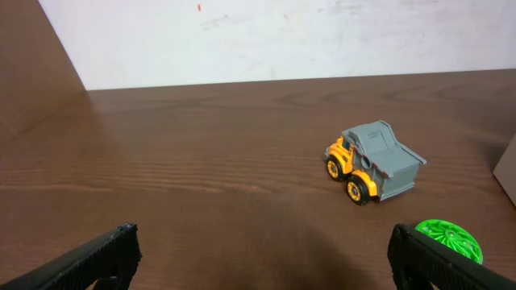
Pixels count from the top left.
From the tips of the fingers, how far is it to the truck? Roughly is fine. Tell me briefly.
The truck is 0.21 m away.
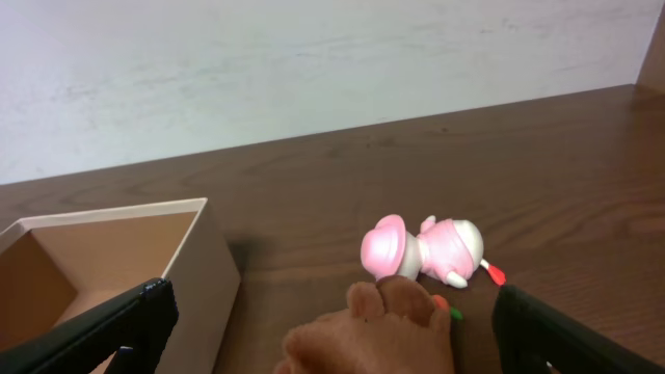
From the tips of the fingers, how far is it to the pink toy seen at (x=442, y=254)? Roughly is fine. Tell me briefly.
The pink toy seen at (x=442, y=254) is 0.22 m away.
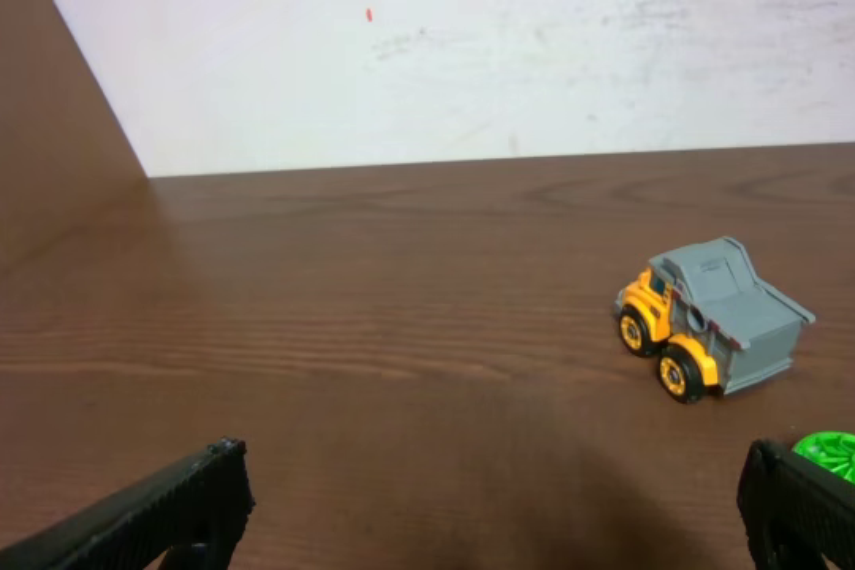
From the tips of the fingers, how far is it to the truck? Roughly is fine. Tell me briefly.
The truck is 0.21 m away.
